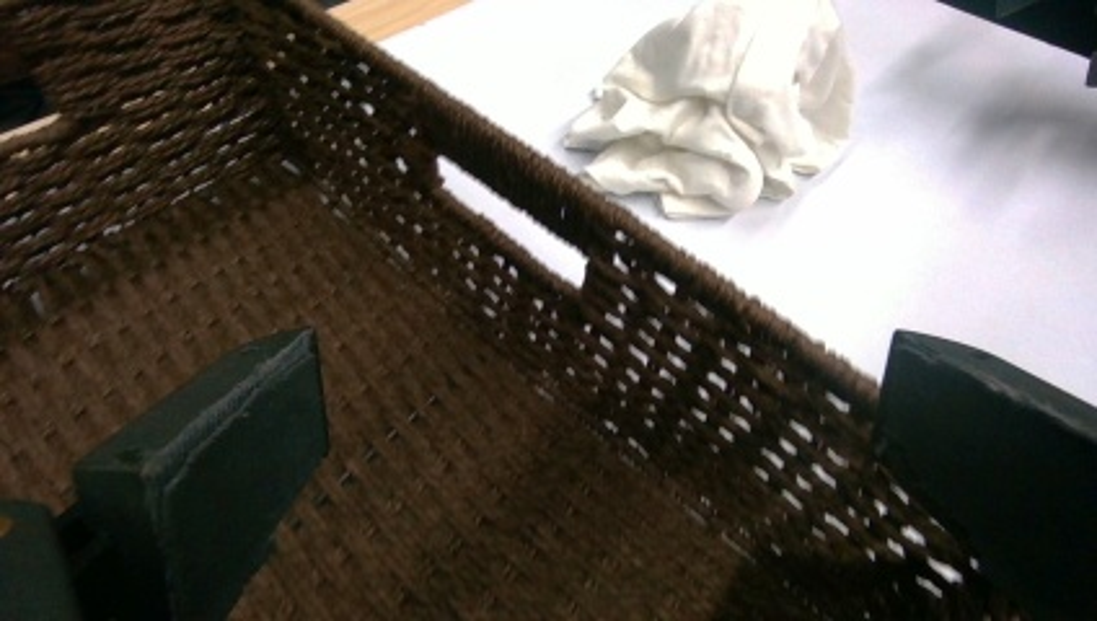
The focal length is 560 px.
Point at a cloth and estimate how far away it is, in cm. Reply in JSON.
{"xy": [725, 104], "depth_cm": 29.3}
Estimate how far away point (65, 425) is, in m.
0.23
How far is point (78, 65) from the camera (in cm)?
23.3
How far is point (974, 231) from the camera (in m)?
0.36
